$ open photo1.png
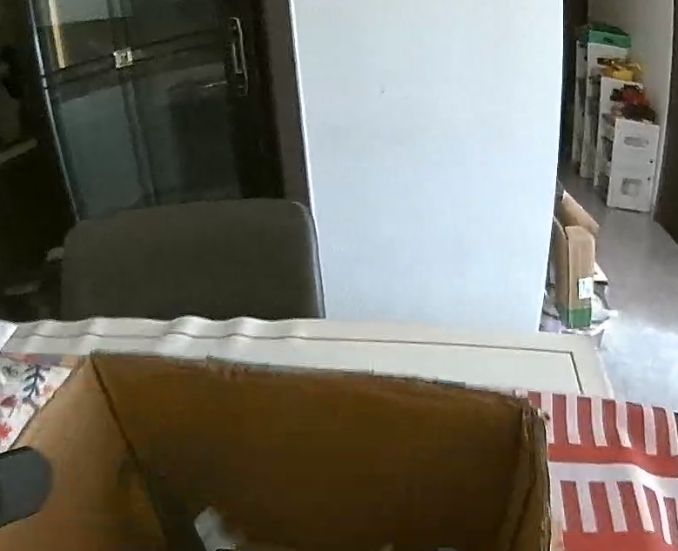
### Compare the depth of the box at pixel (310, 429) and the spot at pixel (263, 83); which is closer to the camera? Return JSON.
{"answer": "box at pixel (310, 429)"}

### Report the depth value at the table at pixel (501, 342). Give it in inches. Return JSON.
{"answer_in": 21.0}

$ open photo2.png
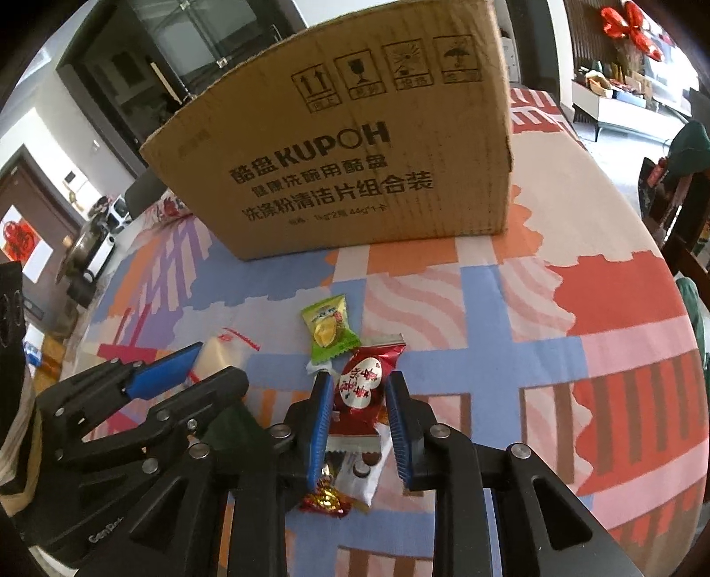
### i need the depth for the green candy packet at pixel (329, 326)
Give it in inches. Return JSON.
{"answer_in": 6.2}

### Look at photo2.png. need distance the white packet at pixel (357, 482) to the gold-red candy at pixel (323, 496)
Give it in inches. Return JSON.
{"answer_in": 0.7}

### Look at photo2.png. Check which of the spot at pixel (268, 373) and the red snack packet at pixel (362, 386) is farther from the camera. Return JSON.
{"answer": "spot at pixel (268, 373)"}

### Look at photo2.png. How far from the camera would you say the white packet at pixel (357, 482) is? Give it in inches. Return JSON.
{"answer_in": 4.4}

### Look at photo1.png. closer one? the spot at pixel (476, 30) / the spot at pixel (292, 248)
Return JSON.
{"answer": "spot at pixel (292, 248)"}

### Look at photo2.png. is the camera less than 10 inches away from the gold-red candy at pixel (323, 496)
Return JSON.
{"answer": true}

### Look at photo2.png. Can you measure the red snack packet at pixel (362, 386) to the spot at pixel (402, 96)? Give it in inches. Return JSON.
{"answer_in": 5.1}

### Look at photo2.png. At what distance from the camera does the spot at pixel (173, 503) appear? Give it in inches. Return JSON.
{"answer_in": 1.8}

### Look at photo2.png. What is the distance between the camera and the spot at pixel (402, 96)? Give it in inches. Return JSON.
{"answer_in": 3.7}

